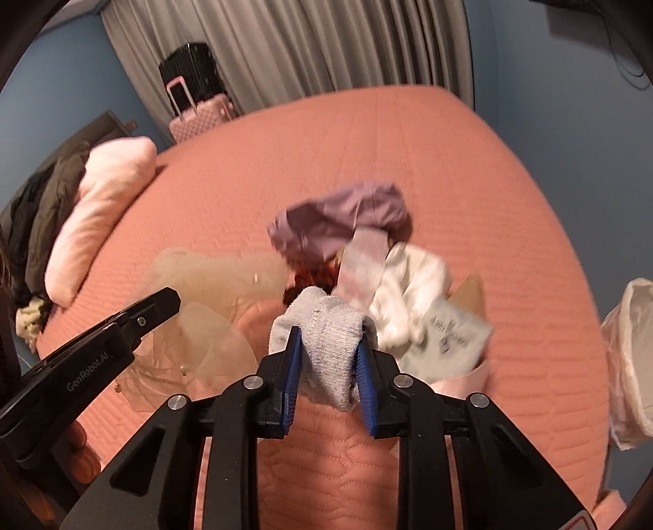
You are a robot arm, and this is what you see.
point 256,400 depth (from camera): 0.071 m.
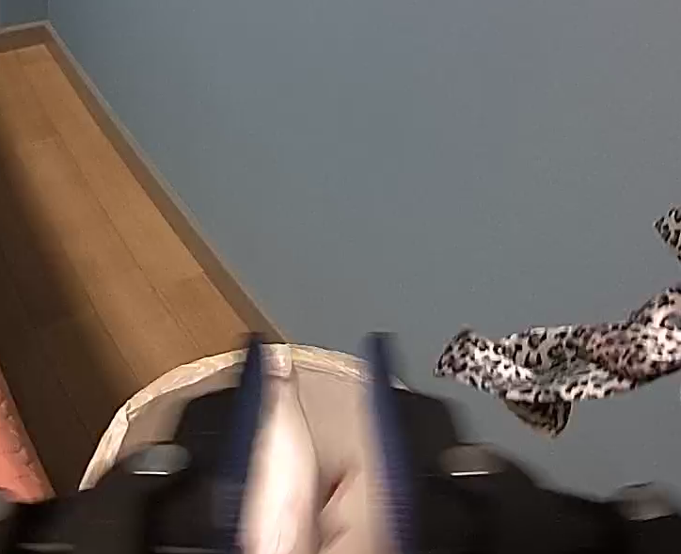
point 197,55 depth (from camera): 0.901 m.
